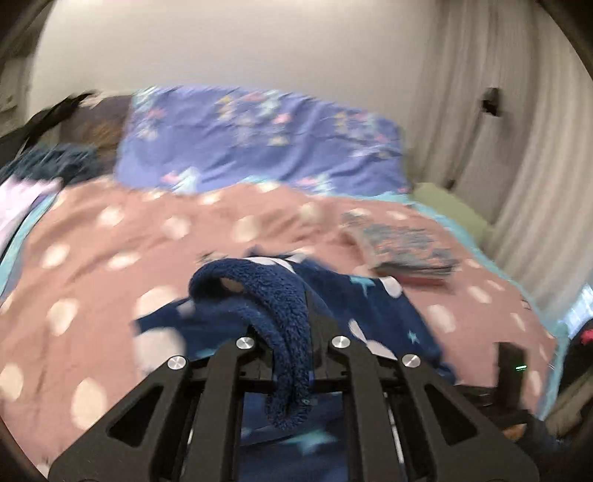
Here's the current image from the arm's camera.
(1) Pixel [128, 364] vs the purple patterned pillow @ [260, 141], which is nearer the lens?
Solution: pixel [128, 364]
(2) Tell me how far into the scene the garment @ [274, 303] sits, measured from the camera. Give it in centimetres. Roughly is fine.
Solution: approx. 9 centimetres
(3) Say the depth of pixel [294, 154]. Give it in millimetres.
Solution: approx. 1022 millimetres
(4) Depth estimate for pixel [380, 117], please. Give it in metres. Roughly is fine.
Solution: approx. 1.17 metres
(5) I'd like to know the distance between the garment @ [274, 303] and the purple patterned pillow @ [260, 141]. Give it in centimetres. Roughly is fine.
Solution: approx. 100 centimetres
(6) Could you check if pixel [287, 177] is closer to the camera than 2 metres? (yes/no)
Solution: yes
